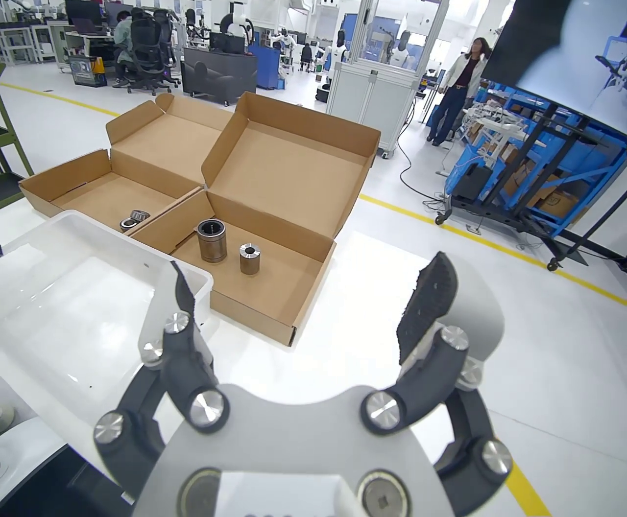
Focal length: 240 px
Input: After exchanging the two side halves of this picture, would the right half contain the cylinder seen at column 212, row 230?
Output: Yes
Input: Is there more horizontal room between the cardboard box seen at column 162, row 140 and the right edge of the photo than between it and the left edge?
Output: Yes
